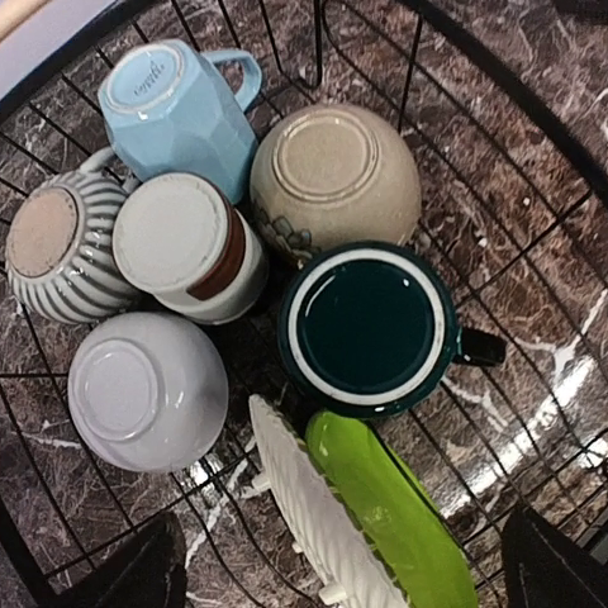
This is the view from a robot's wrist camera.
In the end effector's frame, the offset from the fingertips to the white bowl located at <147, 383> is 10.7 cm to the left, 4.3 cm down and 12.4 cm forward.
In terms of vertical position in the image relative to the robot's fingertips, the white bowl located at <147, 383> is further up.
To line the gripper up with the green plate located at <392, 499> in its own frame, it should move 2.8 cm to the right and 9.9 cm down.
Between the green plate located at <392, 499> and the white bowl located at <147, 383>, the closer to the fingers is the green plate.
